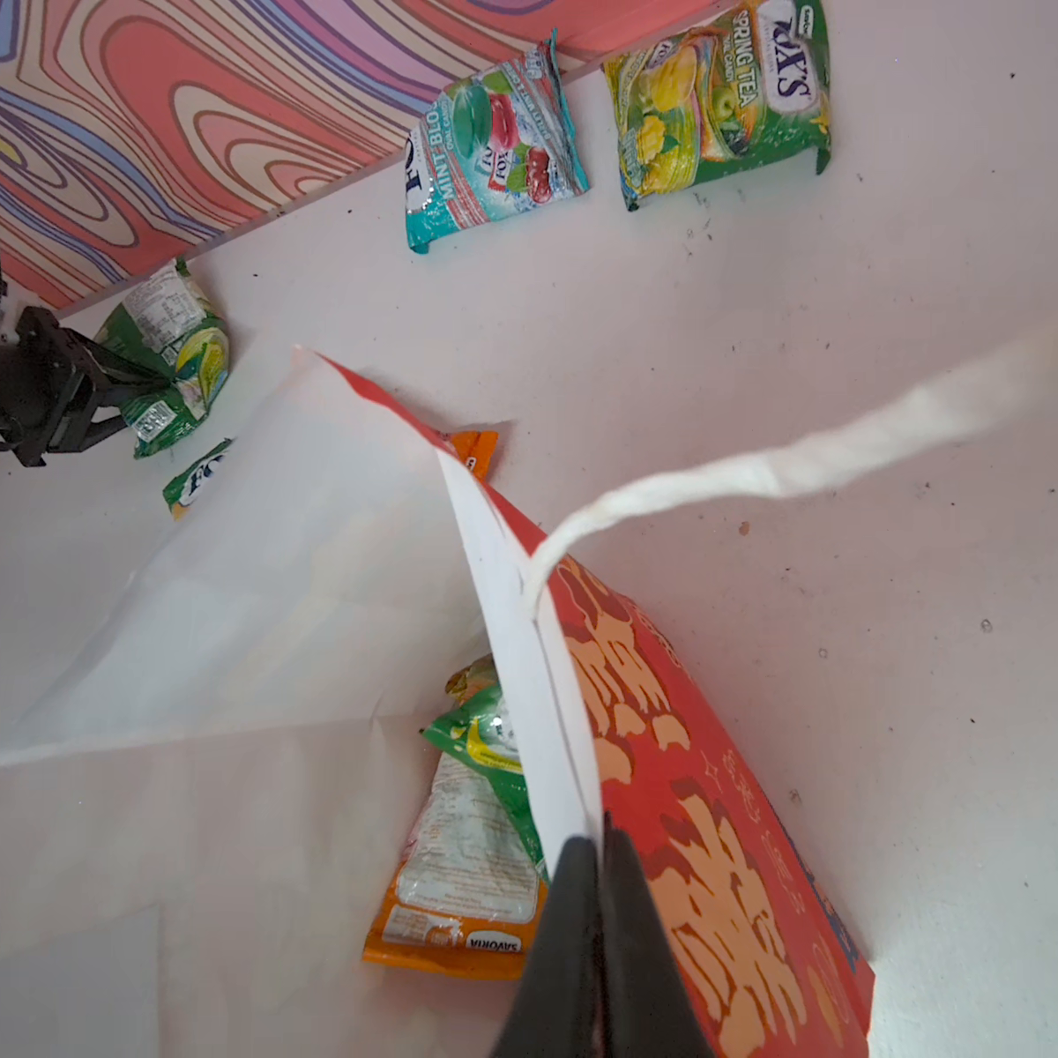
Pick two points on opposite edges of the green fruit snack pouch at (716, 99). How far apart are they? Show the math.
True size ≈ 13.9 cm
Endpoints: (616, 119), (829, 77)
Size in the image = sqrt((829 - 616)^2 + (119 - 77)^2) = 217 px
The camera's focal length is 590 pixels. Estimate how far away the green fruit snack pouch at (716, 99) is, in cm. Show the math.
Distance = focal length * true size / size in the image = 590 * 13.9 / 217 = 37.8 cm
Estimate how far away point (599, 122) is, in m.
0.463
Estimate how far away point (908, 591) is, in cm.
31.0
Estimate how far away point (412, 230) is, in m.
0.477
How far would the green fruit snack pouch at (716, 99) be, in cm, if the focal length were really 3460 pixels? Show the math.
Distance = focal length * true size / size in the image = 3460 * 13.9 / 217 = 221.6 cm
